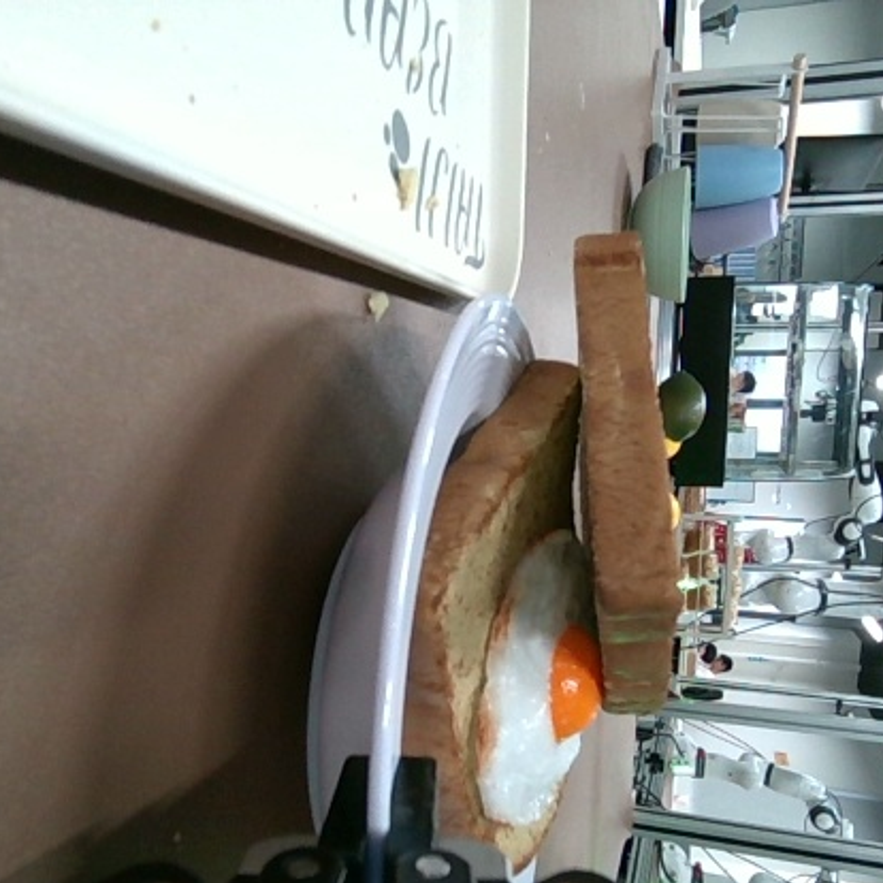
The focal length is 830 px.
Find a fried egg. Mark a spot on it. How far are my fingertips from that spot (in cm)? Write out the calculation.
Where the fingertips would meet: at (387, 833), depth ≈ 16.4 cm
Fried egg: at (530, 694), depth ≈ 21.4 cm
Forward = object depth - fingertip depth = 21.4 - 16.4 = 5.0 cm
Right of the fingertips ≈ 3.4 cm
Down from the fingertips ≈ -1.8 cm
Straight-line distance = √(forward² + right² + down²) = √(5.0² + 3.4² + (-1.8)²) = 6.3 cm
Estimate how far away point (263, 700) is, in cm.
17.6
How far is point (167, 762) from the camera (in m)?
0.145
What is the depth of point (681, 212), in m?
0.785
